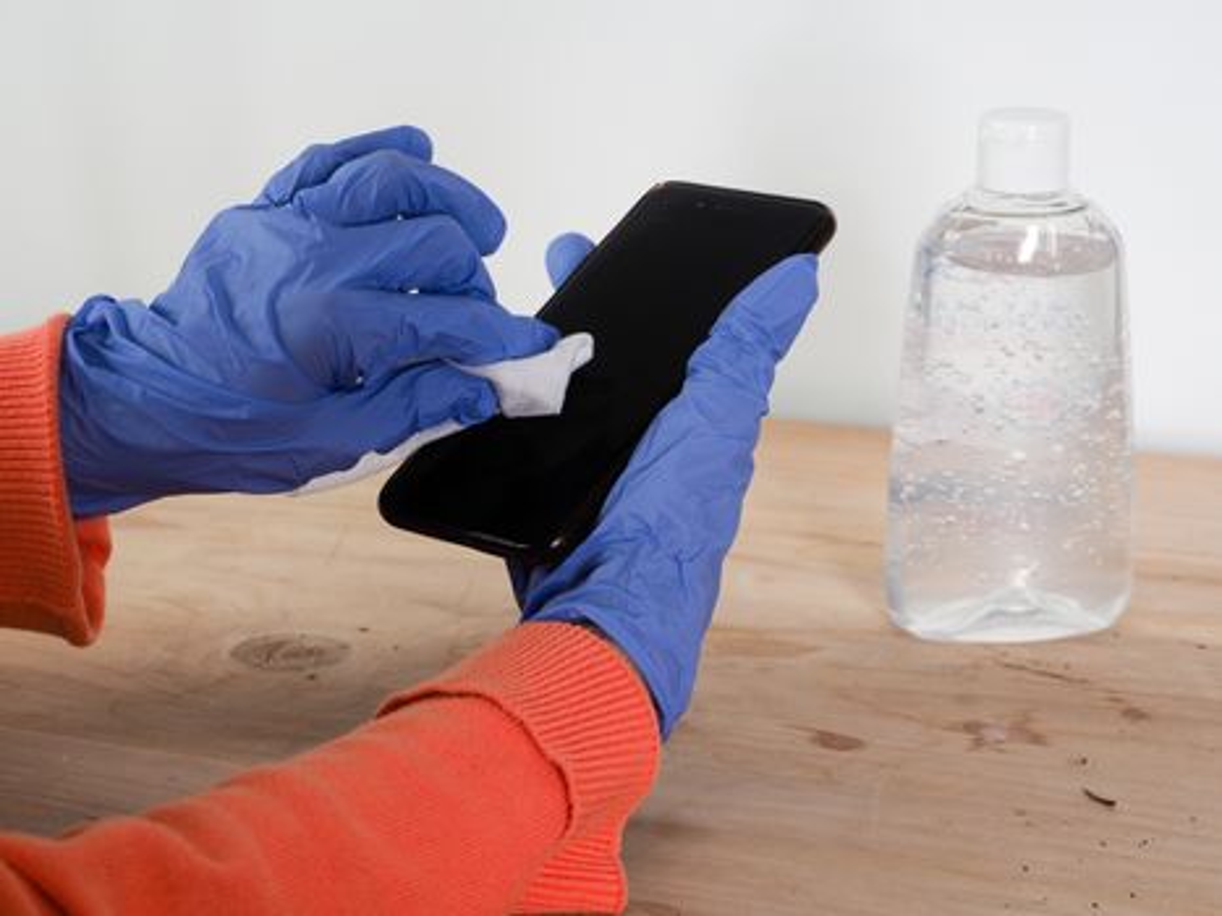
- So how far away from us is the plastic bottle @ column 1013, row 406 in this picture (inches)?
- 36.5 inches
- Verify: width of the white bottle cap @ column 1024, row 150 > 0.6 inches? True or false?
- true
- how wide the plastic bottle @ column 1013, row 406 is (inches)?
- 2.8 inches
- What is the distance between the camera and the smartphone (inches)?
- 36.1 inches
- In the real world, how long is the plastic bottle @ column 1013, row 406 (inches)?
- 6.6 inches
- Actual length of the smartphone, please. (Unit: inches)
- 5.7 inches
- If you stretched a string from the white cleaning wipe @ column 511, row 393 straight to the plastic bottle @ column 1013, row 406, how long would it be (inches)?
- 6.4 inches
